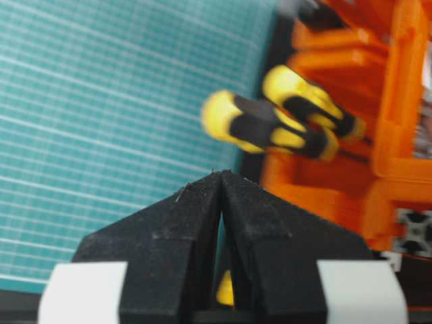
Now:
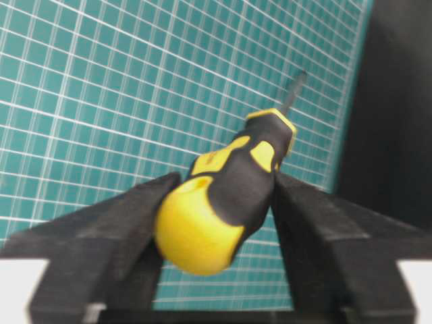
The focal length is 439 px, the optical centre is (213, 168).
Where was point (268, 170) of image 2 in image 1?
moved
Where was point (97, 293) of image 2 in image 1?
on the gripper
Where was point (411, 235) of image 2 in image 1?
on the gripper
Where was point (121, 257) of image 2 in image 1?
on the gripper
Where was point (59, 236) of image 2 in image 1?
on the gripper
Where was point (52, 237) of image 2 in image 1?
on the gripper
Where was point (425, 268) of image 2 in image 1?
on the gripper
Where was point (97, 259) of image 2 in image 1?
on the gripper
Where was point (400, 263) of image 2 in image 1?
on the gripper
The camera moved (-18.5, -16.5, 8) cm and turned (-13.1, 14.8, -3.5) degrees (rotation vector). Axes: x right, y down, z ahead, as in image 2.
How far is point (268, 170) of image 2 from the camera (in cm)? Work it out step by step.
Match in image 1: it moved, so can't triangulate
Estimated depth ≈ 14.2 cm
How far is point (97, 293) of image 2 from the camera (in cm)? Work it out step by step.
Match in image 1: it moves with the camera, so can't triangulate
Estimated depth ≈ 8.0 cm
